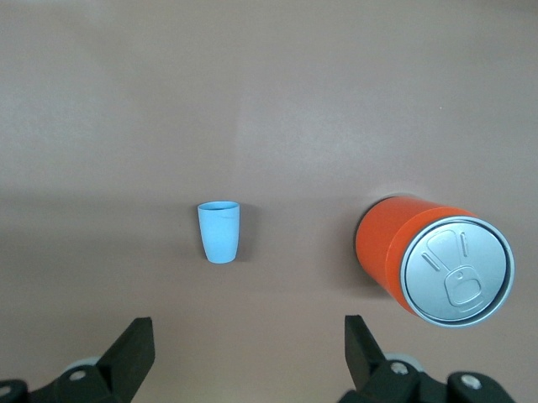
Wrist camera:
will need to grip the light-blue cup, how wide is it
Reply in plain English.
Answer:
69 millimeters wide.
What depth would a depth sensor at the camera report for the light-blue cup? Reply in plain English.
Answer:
Depth: 580 millimeters.
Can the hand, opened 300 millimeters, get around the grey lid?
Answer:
yes
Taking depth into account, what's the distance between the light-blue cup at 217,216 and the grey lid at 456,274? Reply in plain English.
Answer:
About 388 millimeters.
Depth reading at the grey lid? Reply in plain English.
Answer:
About 461 millimeters.
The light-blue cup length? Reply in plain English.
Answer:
About 120 millimeters, I think.
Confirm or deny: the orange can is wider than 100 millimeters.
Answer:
yes
